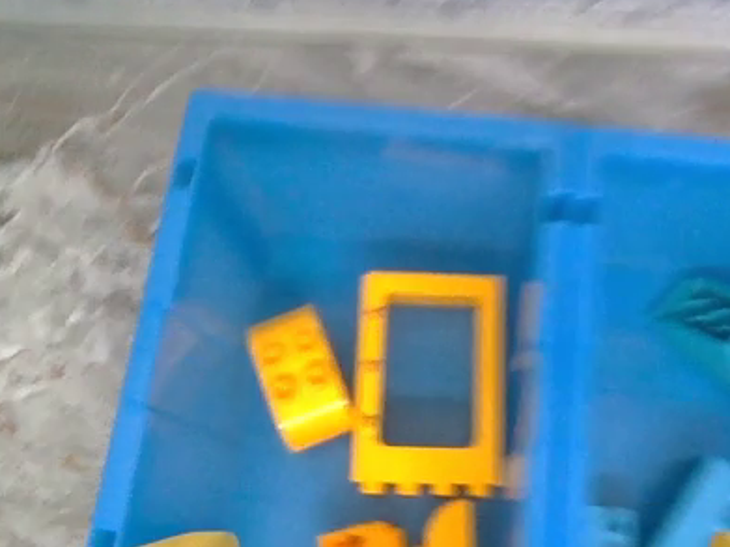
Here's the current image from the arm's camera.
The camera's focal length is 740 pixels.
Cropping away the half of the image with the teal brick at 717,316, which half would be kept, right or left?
Left.

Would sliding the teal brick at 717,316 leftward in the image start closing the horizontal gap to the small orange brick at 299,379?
Yes.

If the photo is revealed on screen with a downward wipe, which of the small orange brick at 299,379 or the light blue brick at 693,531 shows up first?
The small orange brick.

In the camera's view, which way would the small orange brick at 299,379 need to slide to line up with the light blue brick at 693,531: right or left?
Right.

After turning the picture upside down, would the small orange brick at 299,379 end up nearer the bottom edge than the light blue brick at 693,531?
Yes.

